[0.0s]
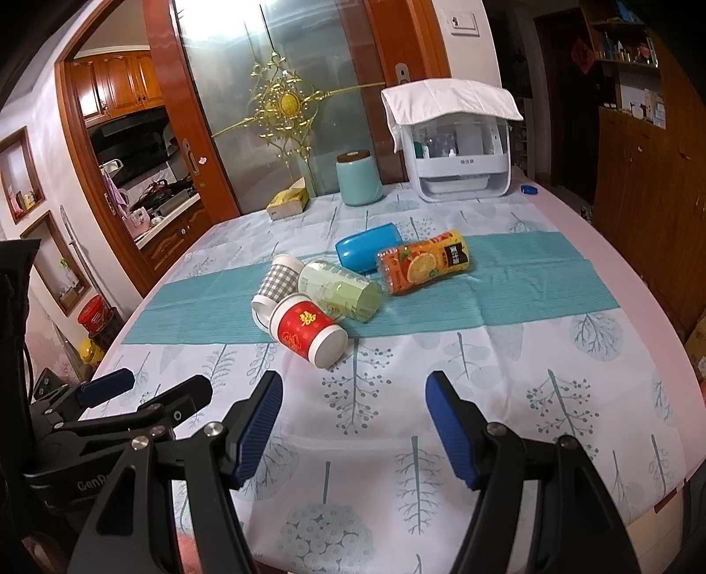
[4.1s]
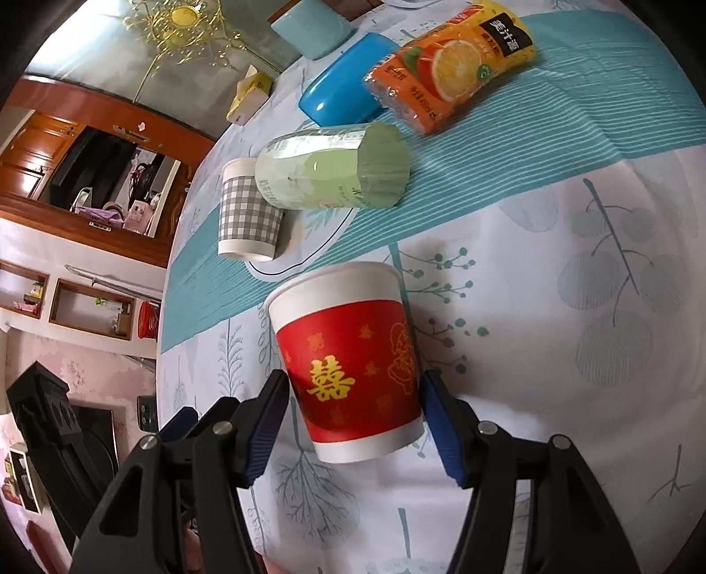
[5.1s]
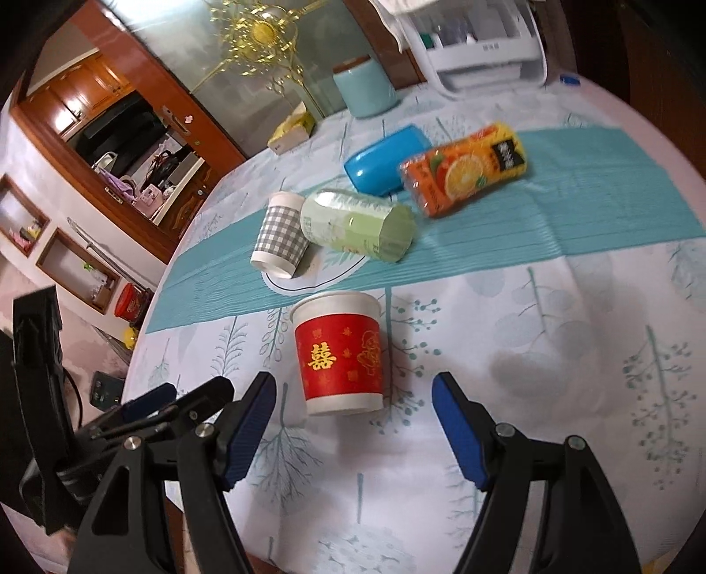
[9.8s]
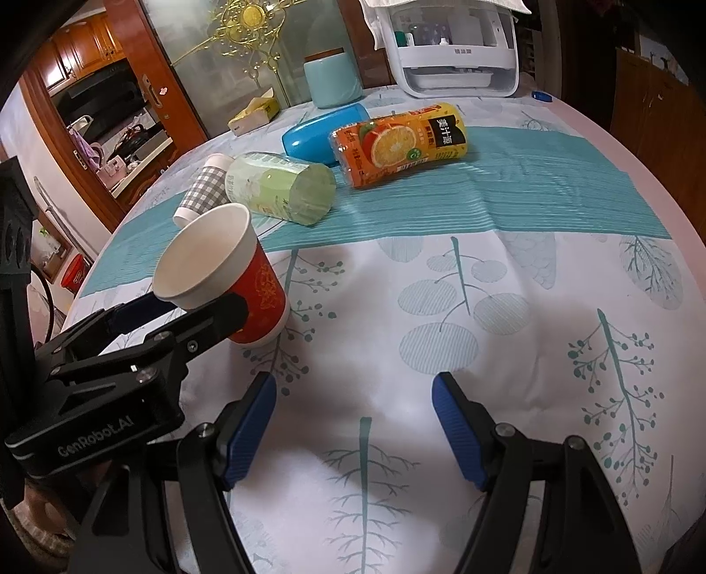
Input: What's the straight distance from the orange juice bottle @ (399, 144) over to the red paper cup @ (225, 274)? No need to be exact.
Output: 19 cm.
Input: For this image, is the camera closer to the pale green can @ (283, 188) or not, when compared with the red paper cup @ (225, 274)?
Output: Nope.
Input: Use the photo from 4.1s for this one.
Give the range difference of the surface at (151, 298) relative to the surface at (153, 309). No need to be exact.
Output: 18 cm.
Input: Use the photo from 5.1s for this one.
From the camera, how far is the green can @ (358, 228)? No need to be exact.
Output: 23 cm.
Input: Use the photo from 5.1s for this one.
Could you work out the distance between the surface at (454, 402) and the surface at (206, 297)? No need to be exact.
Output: 42 cm.
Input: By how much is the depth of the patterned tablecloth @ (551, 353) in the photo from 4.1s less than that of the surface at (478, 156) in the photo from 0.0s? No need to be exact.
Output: 40 cm.
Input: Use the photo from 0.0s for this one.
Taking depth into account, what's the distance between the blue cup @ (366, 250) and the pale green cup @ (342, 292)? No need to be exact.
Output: 10 cm.
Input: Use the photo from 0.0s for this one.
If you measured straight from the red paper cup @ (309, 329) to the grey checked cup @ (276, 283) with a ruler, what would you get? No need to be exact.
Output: 12 cm.
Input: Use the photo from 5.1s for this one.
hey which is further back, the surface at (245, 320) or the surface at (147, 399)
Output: The surface at (245, 320).
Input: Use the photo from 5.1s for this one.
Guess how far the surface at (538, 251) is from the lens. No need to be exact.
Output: 19 cm.
